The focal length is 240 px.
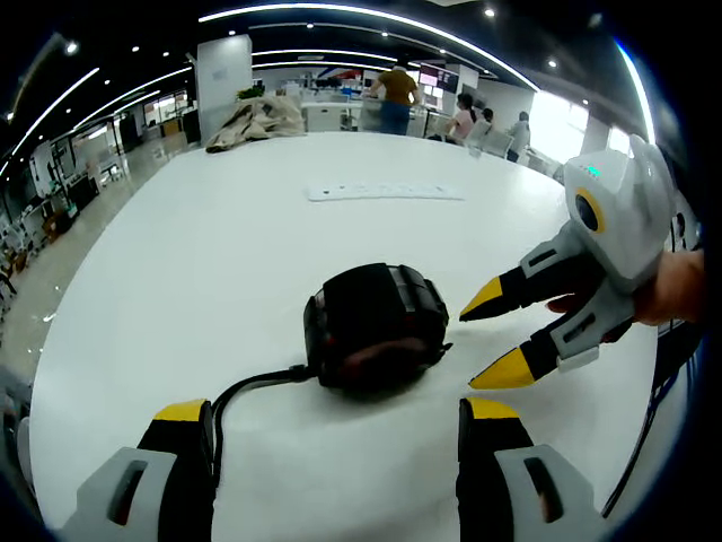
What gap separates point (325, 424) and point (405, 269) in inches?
4.51

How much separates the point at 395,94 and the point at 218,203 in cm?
290.8

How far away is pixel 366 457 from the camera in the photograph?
0.128 metres

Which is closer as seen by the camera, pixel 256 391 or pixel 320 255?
pixel 256 391

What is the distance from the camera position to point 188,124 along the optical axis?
3.424 metres

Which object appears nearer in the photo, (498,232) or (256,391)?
(256,391)

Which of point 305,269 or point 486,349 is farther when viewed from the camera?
point 305,269

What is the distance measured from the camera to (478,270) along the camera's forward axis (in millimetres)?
267

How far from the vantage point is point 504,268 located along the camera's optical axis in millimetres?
276

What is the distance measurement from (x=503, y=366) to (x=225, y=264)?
279 mm

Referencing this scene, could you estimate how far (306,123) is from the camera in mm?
2525

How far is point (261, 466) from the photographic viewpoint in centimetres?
11.7

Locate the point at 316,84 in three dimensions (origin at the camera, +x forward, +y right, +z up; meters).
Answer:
(3.856, -0.678, 4.453)

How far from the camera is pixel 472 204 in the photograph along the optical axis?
407 millimetres

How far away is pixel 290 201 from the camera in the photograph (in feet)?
1.142

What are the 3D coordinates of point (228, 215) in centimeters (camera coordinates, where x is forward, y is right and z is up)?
(31.6, -17.8, 10.6)

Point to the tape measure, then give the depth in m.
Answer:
(375, 325), 0.109 m

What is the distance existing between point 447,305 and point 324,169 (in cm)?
37.8
